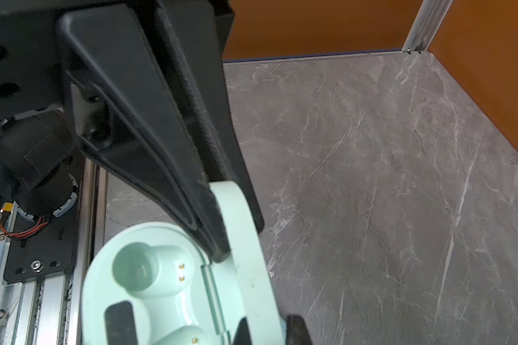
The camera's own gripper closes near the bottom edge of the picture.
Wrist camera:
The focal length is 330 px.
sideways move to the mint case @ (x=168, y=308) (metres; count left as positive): 0.03
